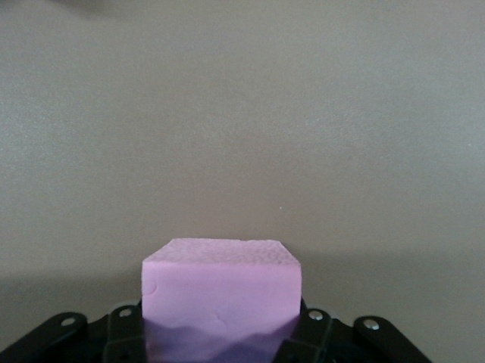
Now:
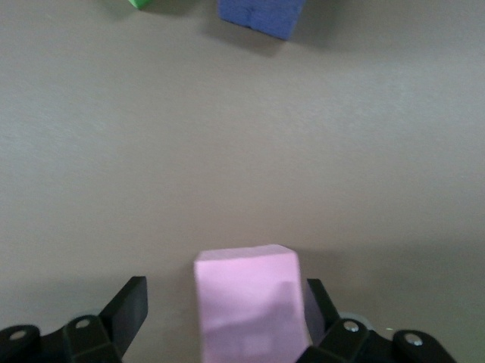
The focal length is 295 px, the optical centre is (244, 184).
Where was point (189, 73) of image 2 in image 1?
out of view
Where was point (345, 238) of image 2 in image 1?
[94, 291]
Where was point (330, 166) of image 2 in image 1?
[79, 182]
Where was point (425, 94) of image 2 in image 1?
[235, 92]
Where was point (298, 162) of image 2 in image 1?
[27, 173]
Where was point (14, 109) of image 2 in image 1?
out of view
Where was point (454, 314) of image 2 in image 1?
out of view
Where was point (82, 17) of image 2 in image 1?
out of view
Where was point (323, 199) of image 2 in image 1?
[64, 230]
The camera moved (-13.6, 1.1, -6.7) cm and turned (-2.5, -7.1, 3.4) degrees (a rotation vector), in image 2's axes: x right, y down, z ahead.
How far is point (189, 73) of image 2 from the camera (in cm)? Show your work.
Match in image 1: out of view, so can't triangulate
Depth by eye ≈ 22.8 cm
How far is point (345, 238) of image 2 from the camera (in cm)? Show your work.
Match in image 1: (94, 291)
Lens distortion: small
With the camera's turn undone = (94, 291) rotated by (2.5, 7.1, -3.4) degrees = (145, 279)
Disparity in x = 145 − 345 = -200 px
Pixels from centre = 145 − 244 = -99 px
Depth = (focal length × move right − pixels from centre × move ahead) ÷ disparity = (295 × (-13.6) − (-99) × (-6.7)) ÷ (-200) = (-4012 − 663.3) ÷ (-200) = -4675.3 ÷ (-200) = 23.4 cm
